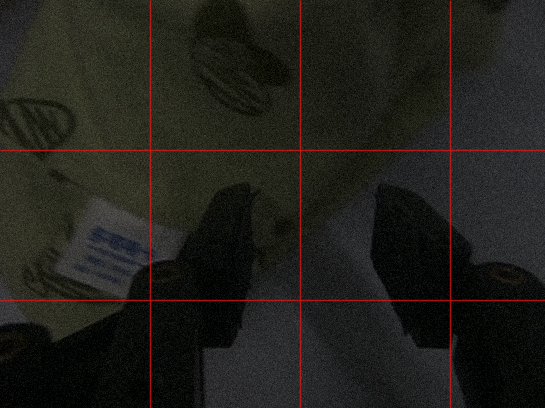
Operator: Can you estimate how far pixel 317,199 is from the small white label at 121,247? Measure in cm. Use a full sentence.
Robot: Going straight from the small white label at 121,247 to pixel 317,199 covers 6.7 cm.
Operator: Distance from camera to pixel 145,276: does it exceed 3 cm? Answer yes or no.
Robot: yes
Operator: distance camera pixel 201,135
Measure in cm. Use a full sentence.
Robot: The distance from the camera to pixel 201,135 is 12.6 cm.
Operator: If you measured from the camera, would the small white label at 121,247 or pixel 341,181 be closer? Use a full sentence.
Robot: Of pixel 341,181 and the small white label at 121,247, the one nearer the lens is the small white label at 121,247.
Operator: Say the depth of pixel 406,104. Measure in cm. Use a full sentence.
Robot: The distance between the camera and pixel 406,104 comes out to 14.5 cm.
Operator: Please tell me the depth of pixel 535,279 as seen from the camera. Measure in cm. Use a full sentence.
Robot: The z-distance from the camera to pixel 535,279 is 6.4 cm.
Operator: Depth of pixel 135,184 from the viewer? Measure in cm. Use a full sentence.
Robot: The distance between the camera and pixel 135,184 comes out to 11.2 cm.
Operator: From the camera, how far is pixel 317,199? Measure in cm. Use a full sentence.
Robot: From the look of it, pixel 317,199 is 13.5 cm from the camera.
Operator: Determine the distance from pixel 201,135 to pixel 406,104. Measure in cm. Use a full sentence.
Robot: The distance from pixel 201,135 to pixel 406,104 is 8.1 cm.
